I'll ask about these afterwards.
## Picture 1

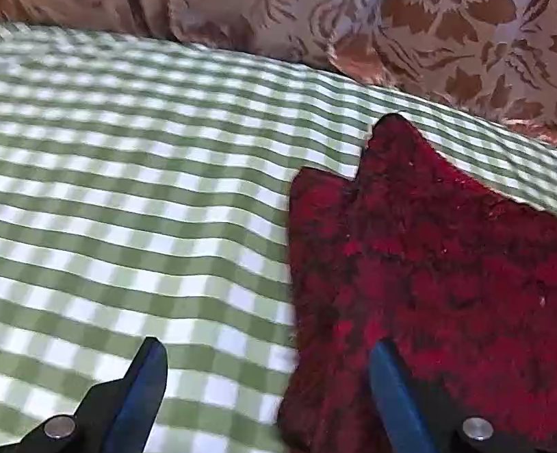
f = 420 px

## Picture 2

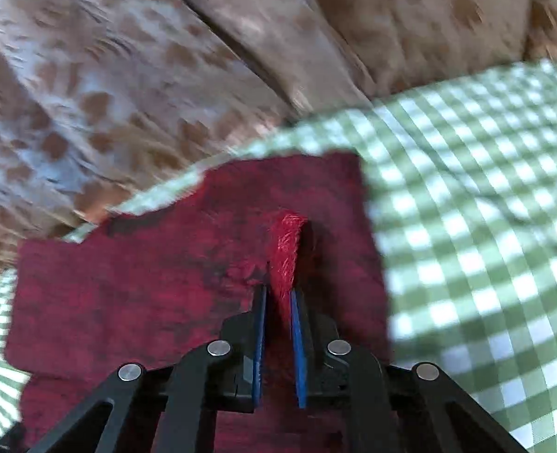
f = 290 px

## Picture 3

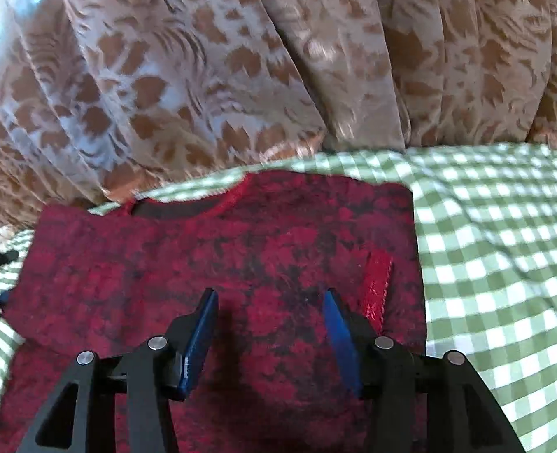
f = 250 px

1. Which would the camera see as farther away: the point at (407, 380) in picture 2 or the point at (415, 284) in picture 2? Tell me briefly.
The point at (415, 284) in picture 2.
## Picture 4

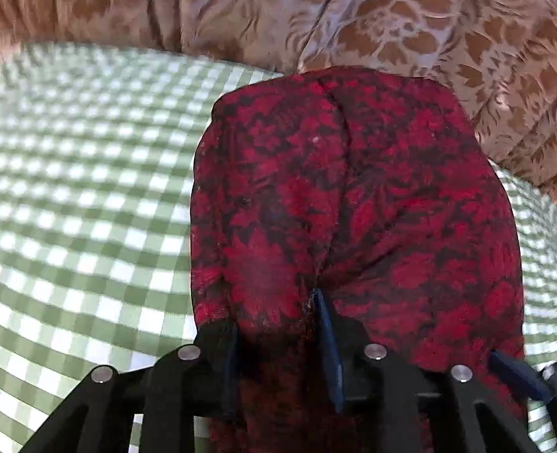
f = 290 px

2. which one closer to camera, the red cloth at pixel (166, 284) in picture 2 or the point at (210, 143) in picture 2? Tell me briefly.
The red cloth at pixel (166, 284) in picture 2 is nearer.
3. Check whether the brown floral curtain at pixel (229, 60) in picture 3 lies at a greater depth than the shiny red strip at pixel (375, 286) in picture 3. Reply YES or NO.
YES.
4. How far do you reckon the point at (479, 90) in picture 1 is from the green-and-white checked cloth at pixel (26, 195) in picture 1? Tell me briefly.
Close to 51.5 cm.
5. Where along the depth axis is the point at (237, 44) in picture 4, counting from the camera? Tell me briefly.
About 38.8 cm from the camera.
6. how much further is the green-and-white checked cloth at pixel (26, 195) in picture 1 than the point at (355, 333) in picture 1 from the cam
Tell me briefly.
10.4 cm.
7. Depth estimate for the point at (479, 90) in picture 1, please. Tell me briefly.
The depth is 48.2 cm.
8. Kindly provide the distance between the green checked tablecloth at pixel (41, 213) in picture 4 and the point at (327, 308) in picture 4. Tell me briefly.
I'd say 22.7 cm.
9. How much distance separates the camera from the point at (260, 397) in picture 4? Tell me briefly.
Its depth is about 9.9 cm.
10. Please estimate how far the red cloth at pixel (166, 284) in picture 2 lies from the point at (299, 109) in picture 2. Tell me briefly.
Best guess: 23.4 cm.
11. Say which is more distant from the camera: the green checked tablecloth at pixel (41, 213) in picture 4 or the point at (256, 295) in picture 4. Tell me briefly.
I think the green checked tablecloth at pixel (41, 213) in picture 4.
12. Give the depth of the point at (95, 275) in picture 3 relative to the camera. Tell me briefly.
Somewhere near 16.2 cm.
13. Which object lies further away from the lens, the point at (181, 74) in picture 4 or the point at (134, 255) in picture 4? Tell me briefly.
The farther one is the point at (181, 74) in picture 4.
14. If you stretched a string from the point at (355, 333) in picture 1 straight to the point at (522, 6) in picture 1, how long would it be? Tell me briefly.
It's about 44.0 cm.
